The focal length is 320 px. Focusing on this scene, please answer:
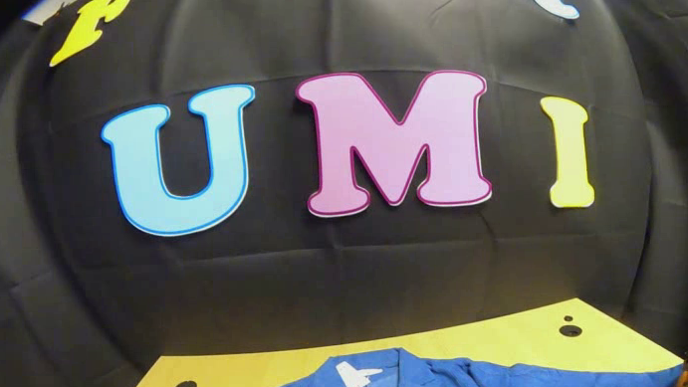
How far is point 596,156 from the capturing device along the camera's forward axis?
24.42 inches

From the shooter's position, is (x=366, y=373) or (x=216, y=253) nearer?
(x=366, y=373)

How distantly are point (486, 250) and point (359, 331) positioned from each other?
13.51 inches

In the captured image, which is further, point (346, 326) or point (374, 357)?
point (346, 326)

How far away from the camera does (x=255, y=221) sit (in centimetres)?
59.3

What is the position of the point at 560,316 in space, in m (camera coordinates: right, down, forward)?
(0.531, 0.319, 0.592)

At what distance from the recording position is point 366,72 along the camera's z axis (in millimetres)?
582

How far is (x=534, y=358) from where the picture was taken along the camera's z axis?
45.6 cm

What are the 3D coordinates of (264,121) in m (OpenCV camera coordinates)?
(-0.153, -0.161, 0.587)

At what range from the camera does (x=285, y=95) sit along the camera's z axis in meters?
0.59

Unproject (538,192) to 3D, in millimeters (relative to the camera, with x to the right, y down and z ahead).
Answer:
(421, -23, 610)

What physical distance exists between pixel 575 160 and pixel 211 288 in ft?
2.91

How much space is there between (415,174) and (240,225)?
0.35 meters

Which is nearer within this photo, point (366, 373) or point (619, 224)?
point (366, 373)

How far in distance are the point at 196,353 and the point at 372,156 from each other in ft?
2.11

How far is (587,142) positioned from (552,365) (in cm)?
60.4

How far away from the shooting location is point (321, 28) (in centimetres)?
58.3

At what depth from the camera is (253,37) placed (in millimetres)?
576

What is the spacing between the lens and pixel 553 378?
0.36 meters

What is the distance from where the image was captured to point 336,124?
0.58 m

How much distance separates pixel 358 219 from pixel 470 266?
0.875 feet
